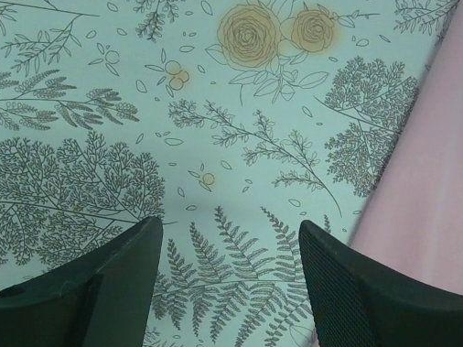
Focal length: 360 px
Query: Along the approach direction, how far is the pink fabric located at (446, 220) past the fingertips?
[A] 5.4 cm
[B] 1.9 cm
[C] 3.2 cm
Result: [A] 5.4 cm
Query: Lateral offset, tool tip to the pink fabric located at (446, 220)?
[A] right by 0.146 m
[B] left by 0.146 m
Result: [A] right by 0.146 m
